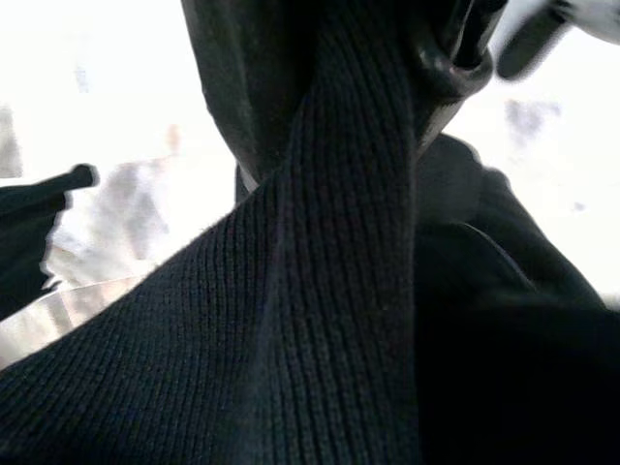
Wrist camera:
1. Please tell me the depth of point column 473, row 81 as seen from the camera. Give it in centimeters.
~6.3 centimeters
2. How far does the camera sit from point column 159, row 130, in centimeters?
~82.5 centimeters
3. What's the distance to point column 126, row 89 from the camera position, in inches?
~31.6 inches
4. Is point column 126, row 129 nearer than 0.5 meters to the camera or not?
no
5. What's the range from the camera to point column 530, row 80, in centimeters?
~65.2 centimeters
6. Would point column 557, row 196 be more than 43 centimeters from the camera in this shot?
yes
